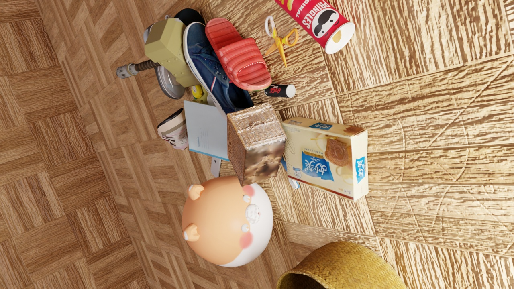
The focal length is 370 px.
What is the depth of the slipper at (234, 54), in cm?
91.2
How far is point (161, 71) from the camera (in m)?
1.154
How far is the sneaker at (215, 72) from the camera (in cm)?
96.2
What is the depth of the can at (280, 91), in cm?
89.4
